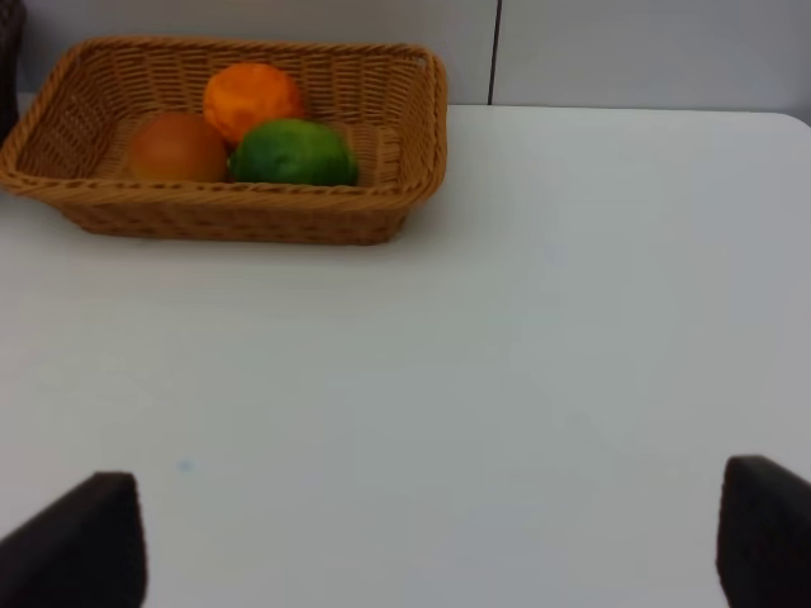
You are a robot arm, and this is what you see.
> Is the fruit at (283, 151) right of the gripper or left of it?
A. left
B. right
A
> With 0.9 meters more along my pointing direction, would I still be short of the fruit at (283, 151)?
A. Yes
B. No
B
